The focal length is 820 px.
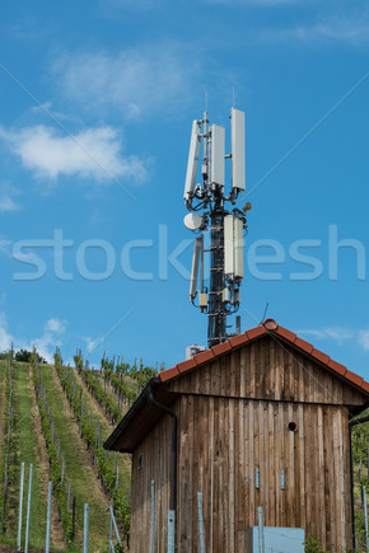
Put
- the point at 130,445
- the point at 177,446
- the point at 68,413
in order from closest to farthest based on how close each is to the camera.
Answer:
the point at 177,446 → the point at 130,445 → the point at 68,413

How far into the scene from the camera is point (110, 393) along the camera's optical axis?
53.6 metres

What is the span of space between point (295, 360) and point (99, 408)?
3382 cm

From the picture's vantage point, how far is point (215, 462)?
17092mm

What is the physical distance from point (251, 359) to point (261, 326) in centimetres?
79

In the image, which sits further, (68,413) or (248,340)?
(68,413)

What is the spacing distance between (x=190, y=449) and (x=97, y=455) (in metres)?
23.3

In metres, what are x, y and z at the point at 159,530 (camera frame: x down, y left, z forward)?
(5.73, 0.56, 18.63)

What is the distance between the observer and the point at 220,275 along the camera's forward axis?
88.5 ft

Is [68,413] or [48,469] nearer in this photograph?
[48,469]

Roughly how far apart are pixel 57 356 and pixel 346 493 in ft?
164

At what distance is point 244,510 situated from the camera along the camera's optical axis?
17.0m

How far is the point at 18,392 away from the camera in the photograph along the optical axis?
178ft

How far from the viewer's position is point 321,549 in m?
15.3

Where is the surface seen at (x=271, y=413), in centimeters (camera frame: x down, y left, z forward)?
(295, -187, 1770)

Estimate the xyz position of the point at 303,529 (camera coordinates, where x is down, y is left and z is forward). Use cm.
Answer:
(516, -243, 1687)

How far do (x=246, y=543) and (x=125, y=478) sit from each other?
856 inches

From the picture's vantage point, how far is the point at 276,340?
1783 cm

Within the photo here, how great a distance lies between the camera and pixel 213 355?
17.2 m

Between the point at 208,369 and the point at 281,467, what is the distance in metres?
2.59

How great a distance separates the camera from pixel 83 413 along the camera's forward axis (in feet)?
151

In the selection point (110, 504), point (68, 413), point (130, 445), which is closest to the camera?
point (130, 445)

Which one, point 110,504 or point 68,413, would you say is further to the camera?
point 68,413
